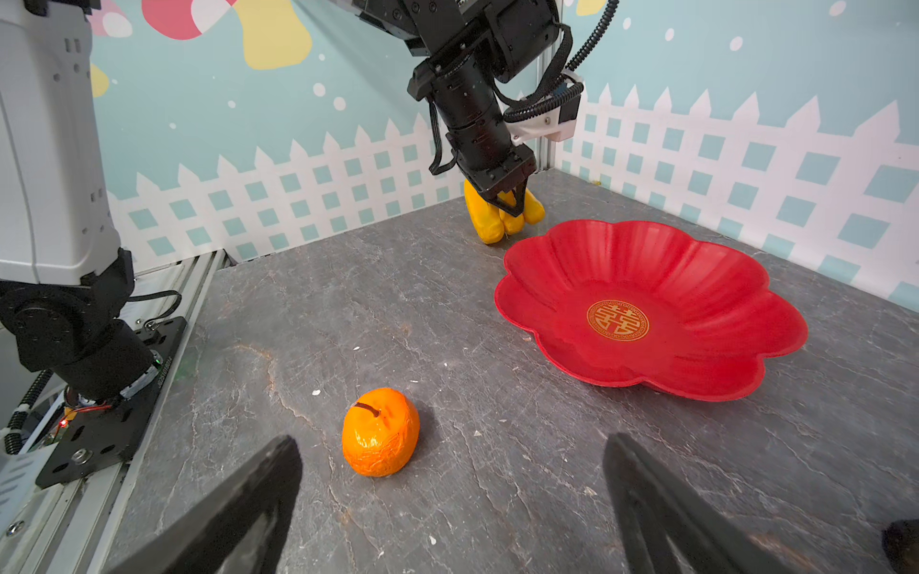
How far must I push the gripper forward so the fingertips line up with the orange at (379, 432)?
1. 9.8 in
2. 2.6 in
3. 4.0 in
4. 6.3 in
3
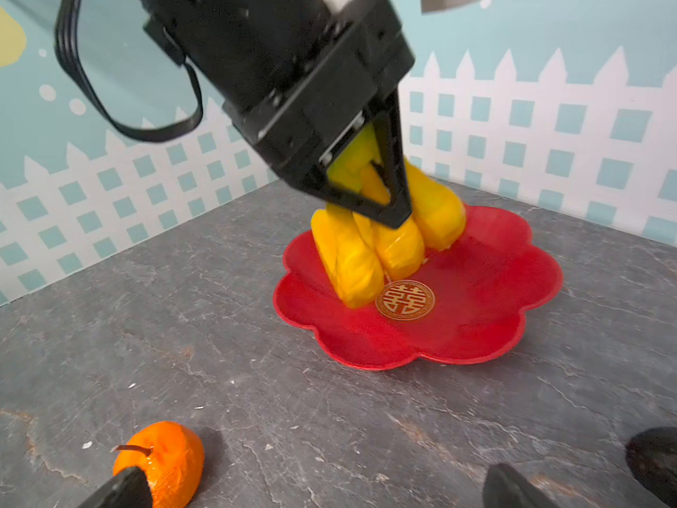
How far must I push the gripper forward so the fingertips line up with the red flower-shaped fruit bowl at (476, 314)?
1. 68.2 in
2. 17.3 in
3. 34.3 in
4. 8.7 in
4
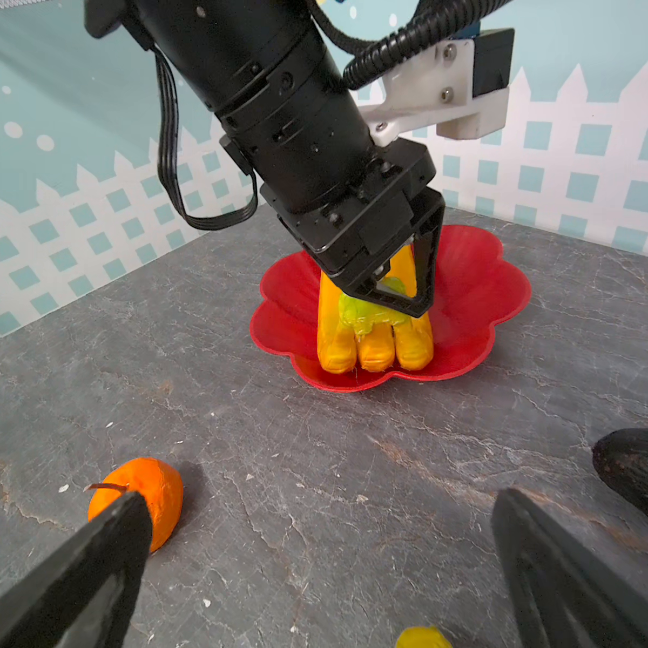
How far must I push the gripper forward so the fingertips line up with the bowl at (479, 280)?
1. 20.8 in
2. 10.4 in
2
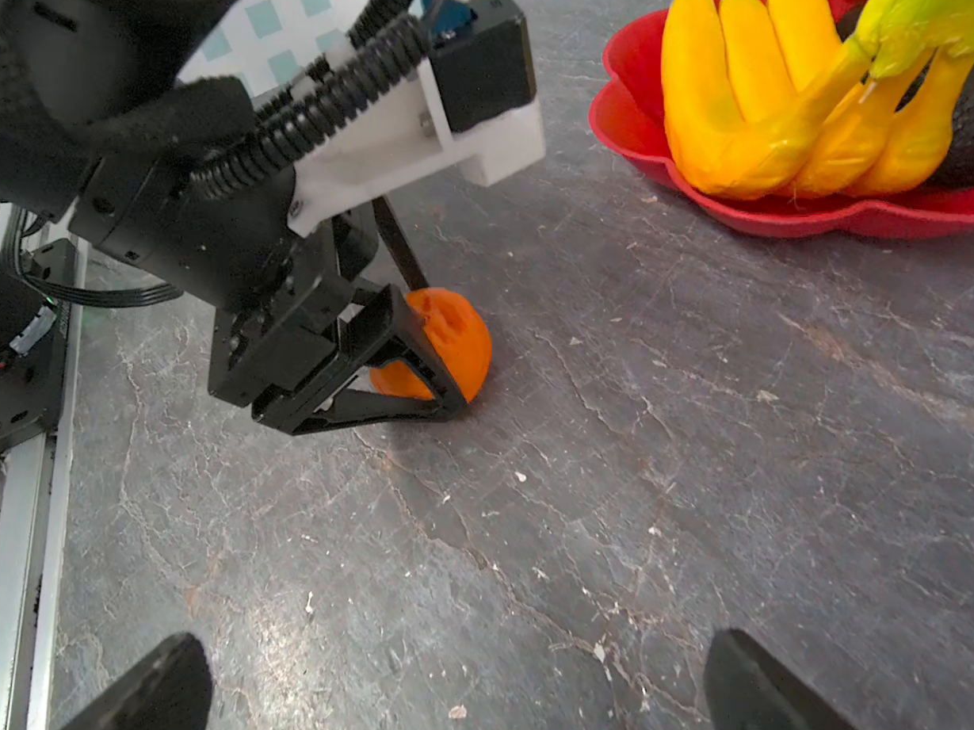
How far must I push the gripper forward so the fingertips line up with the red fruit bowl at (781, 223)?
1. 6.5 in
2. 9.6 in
1
